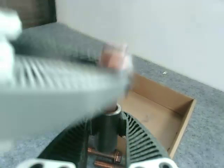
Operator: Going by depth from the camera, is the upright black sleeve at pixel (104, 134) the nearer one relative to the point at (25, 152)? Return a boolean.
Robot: True
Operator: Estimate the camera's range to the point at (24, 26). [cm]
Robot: It's roughly 64.7 cm from the lens.
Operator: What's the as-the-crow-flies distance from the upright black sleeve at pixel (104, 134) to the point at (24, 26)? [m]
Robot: Looks like 0.703 m.
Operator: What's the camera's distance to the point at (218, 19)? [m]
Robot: The depth is 0.363 m.
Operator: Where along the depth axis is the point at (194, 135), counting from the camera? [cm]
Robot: The camera is 30.0 cm from the point at (194, 135).
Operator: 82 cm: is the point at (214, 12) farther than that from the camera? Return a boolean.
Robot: False
